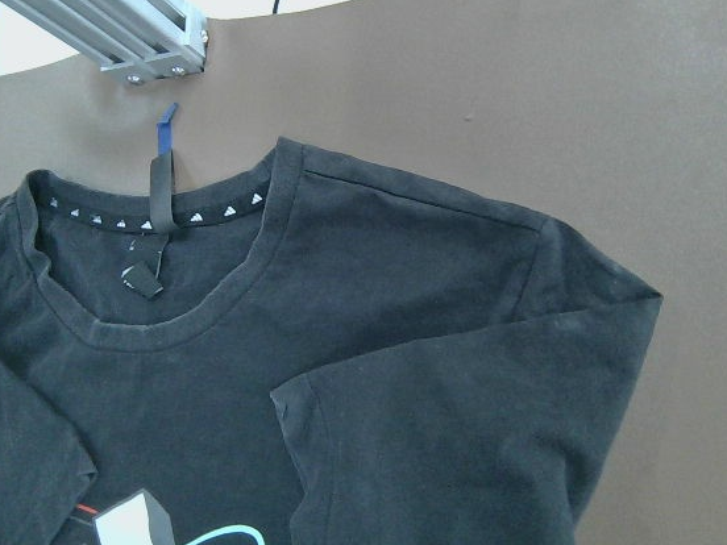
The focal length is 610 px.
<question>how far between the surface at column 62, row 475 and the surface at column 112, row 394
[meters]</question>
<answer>About 0.057 m.</answer>
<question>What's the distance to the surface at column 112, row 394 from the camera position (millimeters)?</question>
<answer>About 348 mm.</answer>
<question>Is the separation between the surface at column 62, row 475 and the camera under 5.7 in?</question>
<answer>No.</answer>
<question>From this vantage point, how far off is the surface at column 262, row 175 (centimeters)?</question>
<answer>About 33.6 cm.</answer>
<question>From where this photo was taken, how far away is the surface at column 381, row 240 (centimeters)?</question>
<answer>About 30.6 cm.</answer>
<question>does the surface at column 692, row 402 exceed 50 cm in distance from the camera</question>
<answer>No.</answer>
